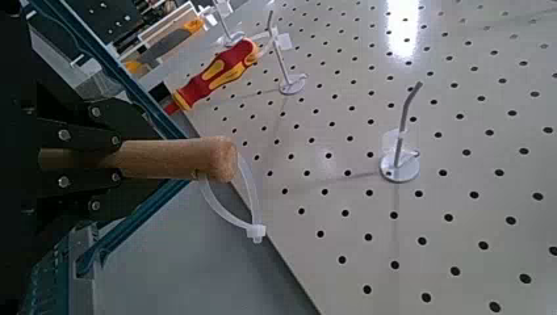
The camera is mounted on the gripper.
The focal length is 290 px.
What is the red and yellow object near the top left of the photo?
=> A screwdriver
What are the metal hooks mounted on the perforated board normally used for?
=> They are normally used for hanging tools or other items on the board.
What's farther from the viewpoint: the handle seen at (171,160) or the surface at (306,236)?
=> The surface at (306,236).
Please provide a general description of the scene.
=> A black gripper at the left holds a light wooden handle that has a translucent plastic tie looped around its end. Beside it is a pale board covered in regularly spaced holes, with several upright hooks attached and a red and yellow tool near one of them. Blue metal framing and assorted items are visible at the left side of the view.
